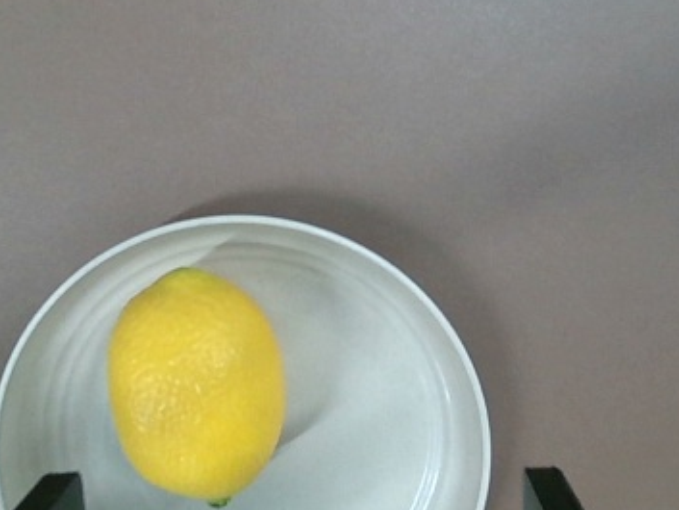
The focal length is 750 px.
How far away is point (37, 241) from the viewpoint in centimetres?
31.2

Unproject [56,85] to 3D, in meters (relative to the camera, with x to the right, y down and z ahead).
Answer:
(-0.115, -0.069, 0.301)

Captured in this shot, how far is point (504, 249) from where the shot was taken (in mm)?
312

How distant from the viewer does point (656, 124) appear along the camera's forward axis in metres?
0.303

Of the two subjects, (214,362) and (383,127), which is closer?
(214,362)

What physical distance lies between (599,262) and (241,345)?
15.5cm

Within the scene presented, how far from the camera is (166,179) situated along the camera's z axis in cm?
30.8

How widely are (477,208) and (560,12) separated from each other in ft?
0.284

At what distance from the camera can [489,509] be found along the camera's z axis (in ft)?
1.094

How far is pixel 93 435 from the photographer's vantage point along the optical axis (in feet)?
1.039

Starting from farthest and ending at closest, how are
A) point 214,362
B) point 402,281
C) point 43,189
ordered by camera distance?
1. point 43,189
2. point 402,281
3. point 214,362

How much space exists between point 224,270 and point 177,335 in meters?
0.051

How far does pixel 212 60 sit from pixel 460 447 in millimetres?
187

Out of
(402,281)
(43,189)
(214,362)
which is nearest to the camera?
(214,362)

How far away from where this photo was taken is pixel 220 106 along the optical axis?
302mm

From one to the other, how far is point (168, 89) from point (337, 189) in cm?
8.0

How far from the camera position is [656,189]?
0.308m

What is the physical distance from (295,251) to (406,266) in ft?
0.162

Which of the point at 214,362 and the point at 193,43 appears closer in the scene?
the point at 214,362

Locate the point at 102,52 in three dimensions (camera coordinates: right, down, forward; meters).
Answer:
(-0.096, -0.082, 0.298)

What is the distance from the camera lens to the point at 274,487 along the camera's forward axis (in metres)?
0.322

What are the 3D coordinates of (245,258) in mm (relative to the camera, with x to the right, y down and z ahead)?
(-38, 1, 301)
